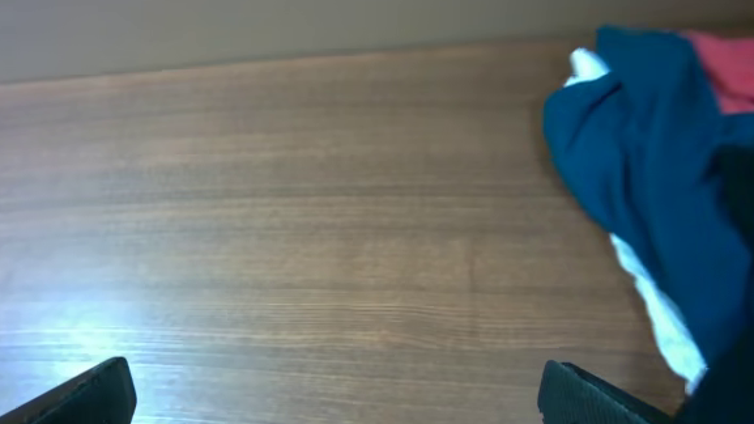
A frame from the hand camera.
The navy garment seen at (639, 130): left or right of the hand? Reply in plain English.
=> My answer: right.
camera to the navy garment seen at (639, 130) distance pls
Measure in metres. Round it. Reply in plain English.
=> It's about 0.36 meters away.
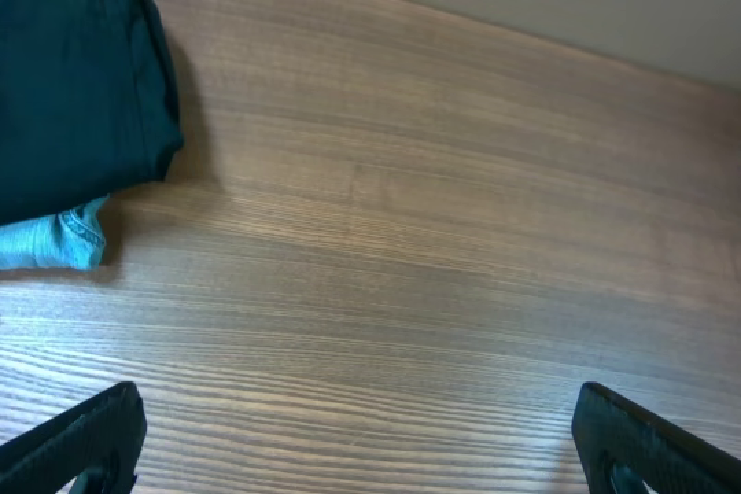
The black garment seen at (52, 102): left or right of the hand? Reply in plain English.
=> My answer: left.
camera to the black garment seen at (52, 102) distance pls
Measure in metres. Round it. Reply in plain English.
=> It's about 0.32 meters away.
